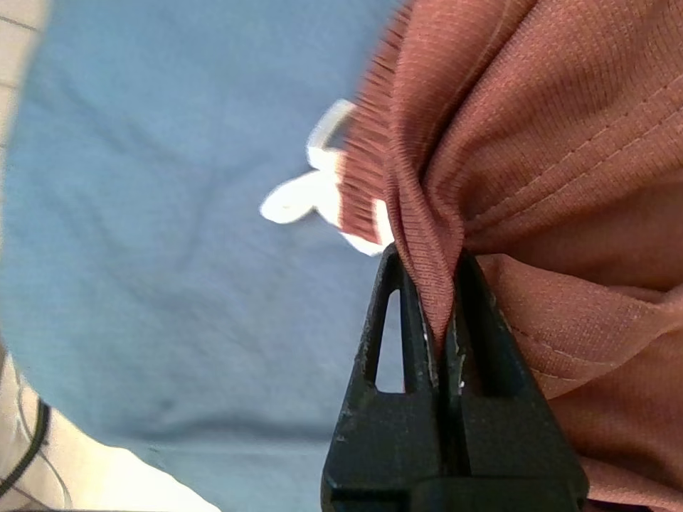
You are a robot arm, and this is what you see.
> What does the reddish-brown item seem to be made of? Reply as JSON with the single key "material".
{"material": "fabric"}
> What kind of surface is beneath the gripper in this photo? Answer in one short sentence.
It is a blue surface with a white shape on it.
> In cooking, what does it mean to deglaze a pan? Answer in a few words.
Loosening browned bits with liquid
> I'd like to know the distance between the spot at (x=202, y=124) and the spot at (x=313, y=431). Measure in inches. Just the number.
7.0
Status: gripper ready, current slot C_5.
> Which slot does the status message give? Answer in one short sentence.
The current slot is C_5.
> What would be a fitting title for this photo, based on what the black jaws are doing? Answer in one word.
Gripping
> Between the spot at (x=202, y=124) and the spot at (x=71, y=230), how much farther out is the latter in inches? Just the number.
2.2
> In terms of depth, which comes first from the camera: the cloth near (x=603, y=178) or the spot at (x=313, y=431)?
cloth near (x=603, y=178)
